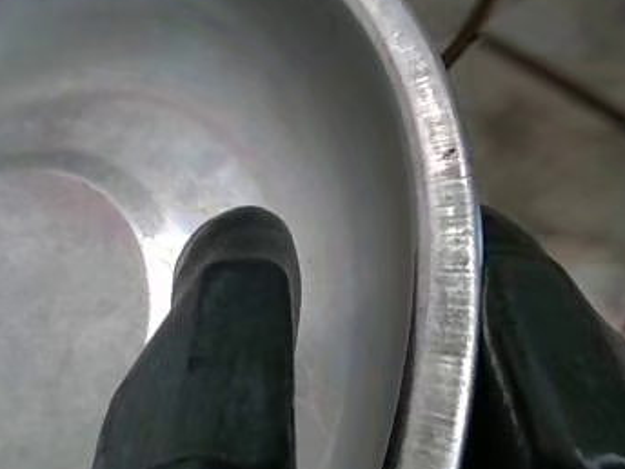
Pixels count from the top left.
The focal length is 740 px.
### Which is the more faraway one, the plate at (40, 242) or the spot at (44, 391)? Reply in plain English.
Between the plate at (40, 242) and the spot at (44, 391), the more distant from the lens is the plate at (40, 242).

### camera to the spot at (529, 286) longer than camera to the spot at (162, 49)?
No.

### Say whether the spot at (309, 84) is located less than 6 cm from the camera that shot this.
No.

